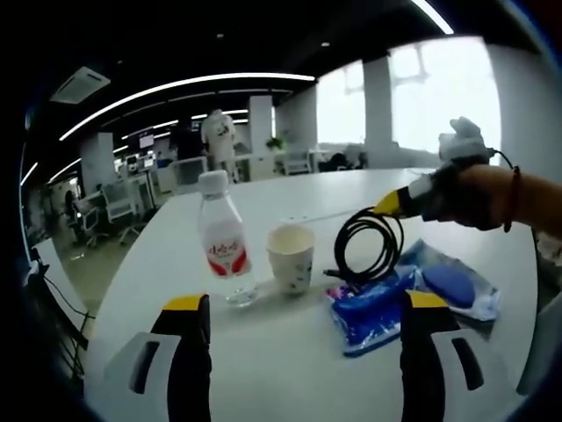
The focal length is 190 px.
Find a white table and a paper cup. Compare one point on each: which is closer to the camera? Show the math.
White table: at (291, 352), depth: about 16.6 cm
Paper cup: at (291, 256), depth: about 21.0 cm
Comparison: 16.6 < 21.0
Closer to the camera: white table
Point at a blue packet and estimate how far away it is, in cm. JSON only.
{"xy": [395, 296], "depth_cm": 20.5}
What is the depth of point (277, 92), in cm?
484.4
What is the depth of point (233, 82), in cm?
363.3
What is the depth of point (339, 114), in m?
3.398
